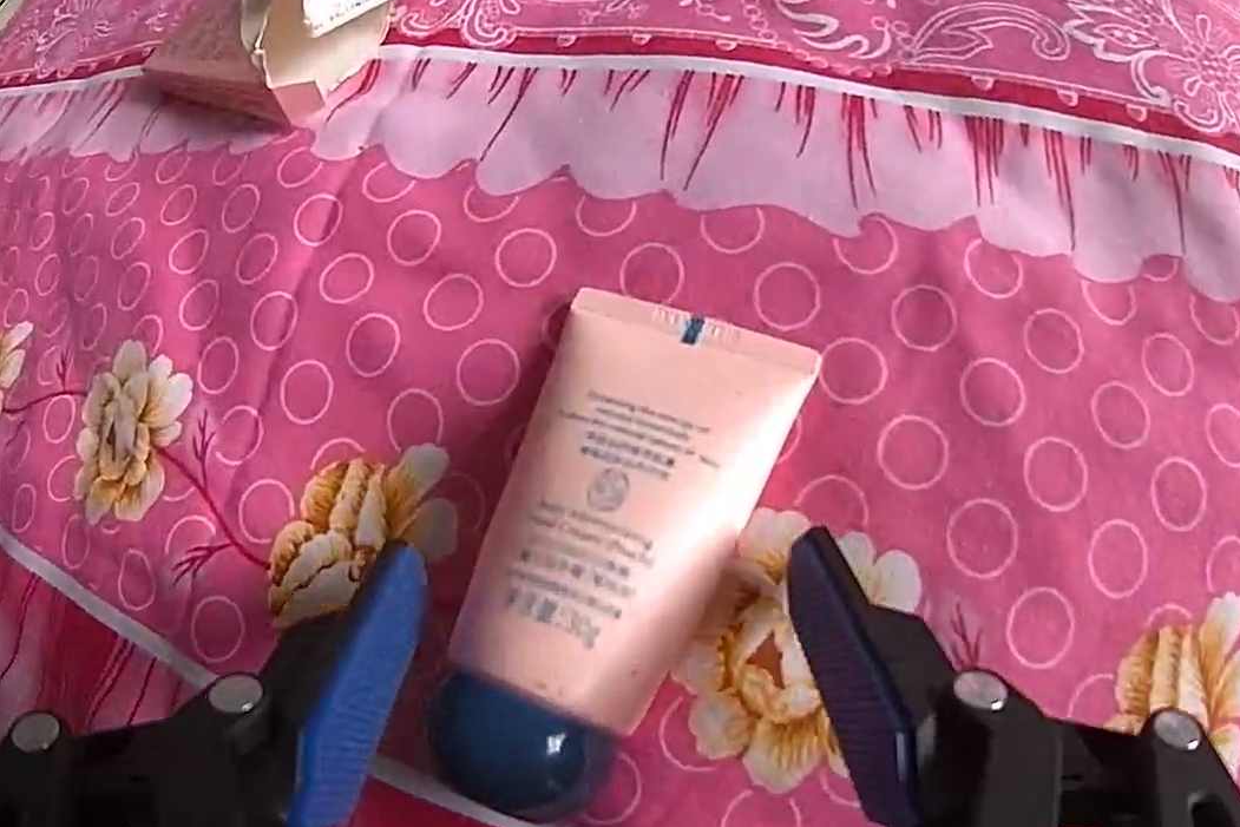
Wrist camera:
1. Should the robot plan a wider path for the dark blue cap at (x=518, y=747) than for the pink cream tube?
no
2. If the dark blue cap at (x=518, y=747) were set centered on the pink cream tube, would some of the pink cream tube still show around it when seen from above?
yes
